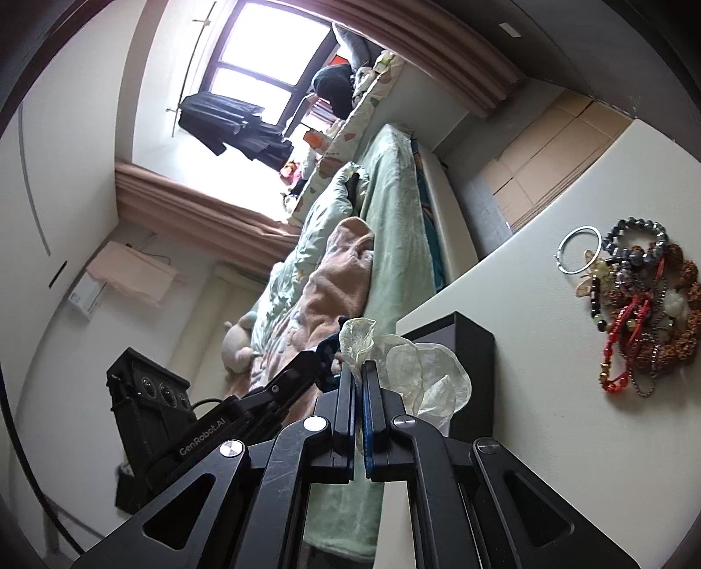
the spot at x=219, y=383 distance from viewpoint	74.8 inches
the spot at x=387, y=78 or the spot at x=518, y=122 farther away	the spot at x=387, y=78
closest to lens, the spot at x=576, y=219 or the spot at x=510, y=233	the spot at x=576, y=219
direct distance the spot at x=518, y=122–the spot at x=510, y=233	26.4 inches
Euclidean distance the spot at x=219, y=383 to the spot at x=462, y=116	100.5 inches
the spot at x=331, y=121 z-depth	78.4 inches
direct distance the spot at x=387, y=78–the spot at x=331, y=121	39.5 inches
